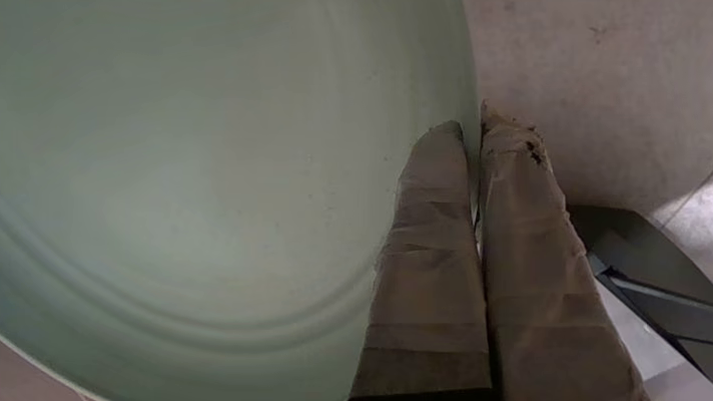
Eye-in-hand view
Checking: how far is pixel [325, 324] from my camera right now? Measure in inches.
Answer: 7
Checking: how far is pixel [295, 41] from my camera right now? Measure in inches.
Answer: 6
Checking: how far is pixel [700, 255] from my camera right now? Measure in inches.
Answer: 26
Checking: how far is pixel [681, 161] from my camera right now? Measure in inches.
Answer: 25
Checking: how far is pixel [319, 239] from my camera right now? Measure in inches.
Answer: 7
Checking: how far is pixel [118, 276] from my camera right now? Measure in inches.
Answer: 8
